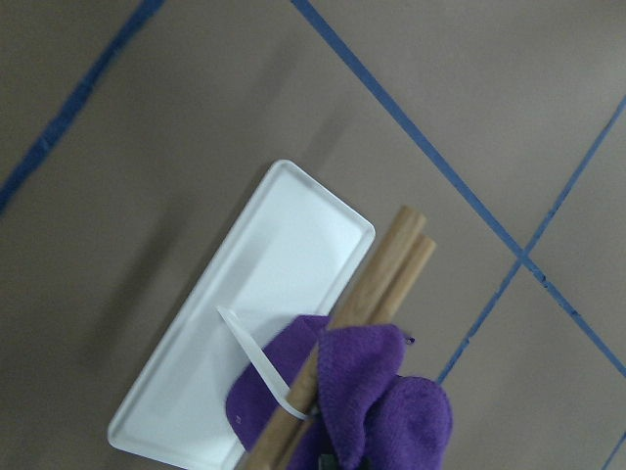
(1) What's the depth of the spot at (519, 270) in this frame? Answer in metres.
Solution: About 0.49 metres from the camera.
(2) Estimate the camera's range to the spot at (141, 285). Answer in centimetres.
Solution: Somewhere near 32 centimetres.
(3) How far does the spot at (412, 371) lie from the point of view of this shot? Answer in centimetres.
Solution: 45 centimetres from the camera.
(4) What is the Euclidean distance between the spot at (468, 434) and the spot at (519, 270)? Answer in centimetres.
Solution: Straight line: 19 centimetres.
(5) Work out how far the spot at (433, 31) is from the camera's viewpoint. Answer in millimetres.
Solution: 374 millimetres.
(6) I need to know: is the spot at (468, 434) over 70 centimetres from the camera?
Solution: no
